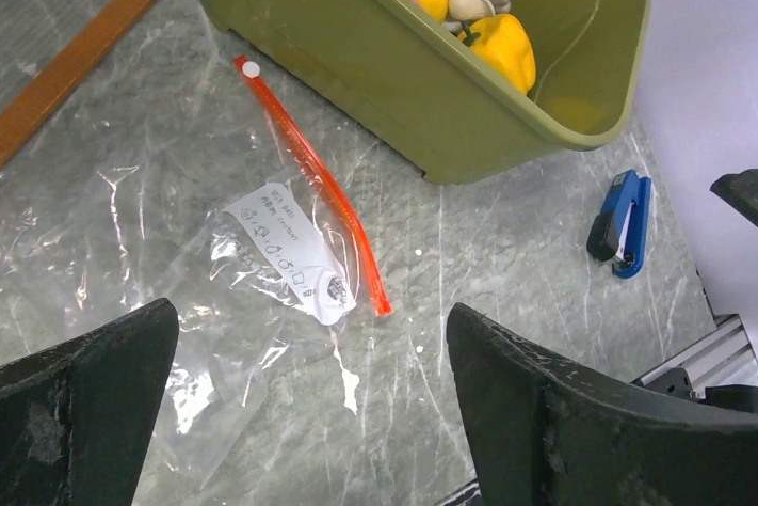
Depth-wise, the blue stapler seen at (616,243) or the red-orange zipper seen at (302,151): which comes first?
the red-orange zipper
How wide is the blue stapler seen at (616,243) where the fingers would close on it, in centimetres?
6.6 centimetres
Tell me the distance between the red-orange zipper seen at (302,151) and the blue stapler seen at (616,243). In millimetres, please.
408 millimetres
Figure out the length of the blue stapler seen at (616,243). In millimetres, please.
138 millimetres
